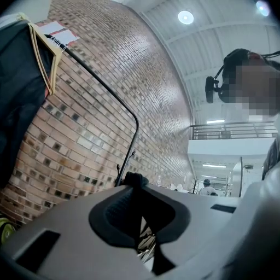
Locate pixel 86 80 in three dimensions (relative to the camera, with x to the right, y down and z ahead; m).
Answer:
(-0.456, -0.518, 0.541)

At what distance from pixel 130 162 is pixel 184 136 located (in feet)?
8.801

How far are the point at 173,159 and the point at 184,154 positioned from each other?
4.194 ft

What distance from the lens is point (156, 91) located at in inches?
55.65

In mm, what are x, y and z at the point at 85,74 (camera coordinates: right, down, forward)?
(-471, -573, 525)

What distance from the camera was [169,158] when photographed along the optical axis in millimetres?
1778

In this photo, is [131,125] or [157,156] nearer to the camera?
[131,125]

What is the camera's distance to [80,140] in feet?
1.772

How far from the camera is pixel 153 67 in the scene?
4.564 feet

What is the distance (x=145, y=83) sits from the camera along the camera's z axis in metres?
1.163

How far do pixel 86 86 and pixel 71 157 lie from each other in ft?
1.945

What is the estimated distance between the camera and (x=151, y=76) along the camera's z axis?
1.315 m

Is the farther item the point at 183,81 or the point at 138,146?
the point at 183,81

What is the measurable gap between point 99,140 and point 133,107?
56.8 centimetres

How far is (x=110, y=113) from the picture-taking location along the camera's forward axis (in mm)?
732

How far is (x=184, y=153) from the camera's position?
292.9 centimetres

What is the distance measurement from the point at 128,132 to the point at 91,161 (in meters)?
0.469

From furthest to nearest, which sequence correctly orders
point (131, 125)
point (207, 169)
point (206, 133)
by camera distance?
point (207, 169), point (206, 133), point (131, 125)

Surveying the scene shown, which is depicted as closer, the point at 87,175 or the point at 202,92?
the point at 87,175

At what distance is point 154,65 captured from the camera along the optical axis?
146.0 cm

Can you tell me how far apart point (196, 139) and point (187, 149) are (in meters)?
0.893

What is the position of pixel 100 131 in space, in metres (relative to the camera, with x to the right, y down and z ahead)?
(-0.336, -0.068, 0.667)

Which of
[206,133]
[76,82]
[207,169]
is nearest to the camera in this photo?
[76,82]
